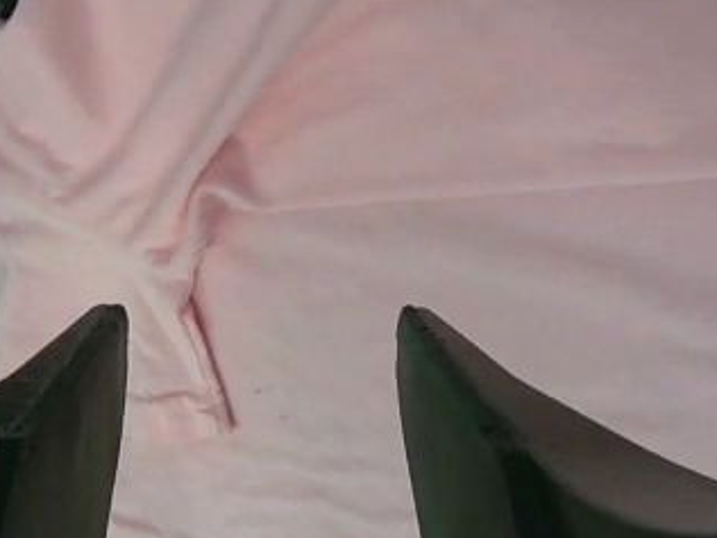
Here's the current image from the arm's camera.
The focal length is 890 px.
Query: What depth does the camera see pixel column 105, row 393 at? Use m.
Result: I'd say 0.126m.
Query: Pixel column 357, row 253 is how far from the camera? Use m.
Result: It's about 0.282m away.
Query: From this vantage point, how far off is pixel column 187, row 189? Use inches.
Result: It's about 12.0in away.
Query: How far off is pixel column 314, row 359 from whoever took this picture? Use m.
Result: The camera is 0.316m from pixel column 314, row 359.
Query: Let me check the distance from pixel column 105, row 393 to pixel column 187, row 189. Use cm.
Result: Roughly 18.7cm.
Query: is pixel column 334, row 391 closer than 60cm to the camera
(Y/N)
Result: Y
